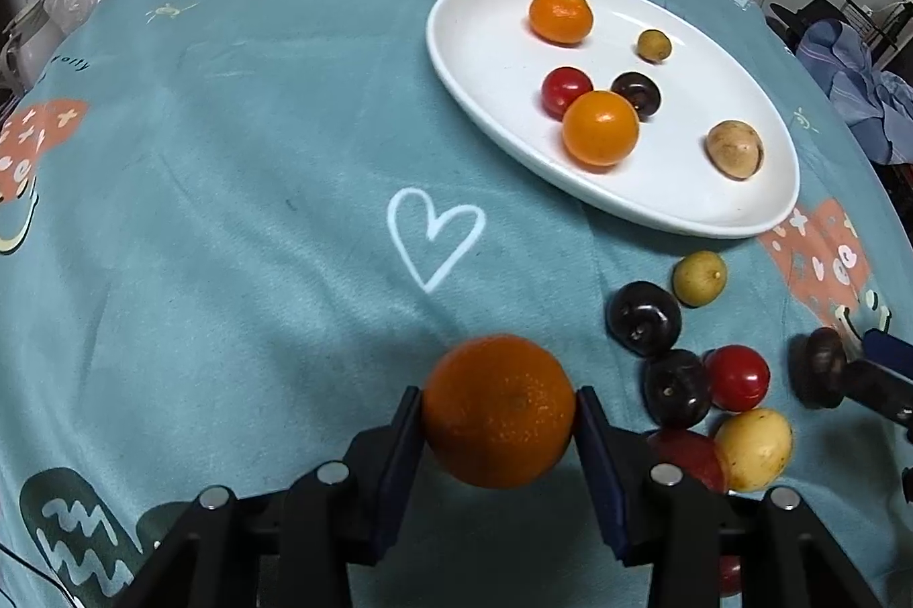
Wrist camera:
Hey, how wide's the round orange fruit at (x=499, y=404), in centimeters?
About 4.1cm.
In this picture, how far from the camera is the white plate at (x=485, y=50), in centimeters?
That's 22.6cm.
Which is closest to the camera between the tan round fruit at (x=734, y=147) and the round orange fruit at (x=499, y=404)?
I'd say the round orange fruit.
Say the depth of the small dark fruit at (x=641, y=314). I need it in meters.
That's 0.158m.
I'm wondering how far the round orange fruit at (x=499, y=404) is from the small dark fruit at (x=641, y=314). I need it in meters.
About 0.084m, straight-line.
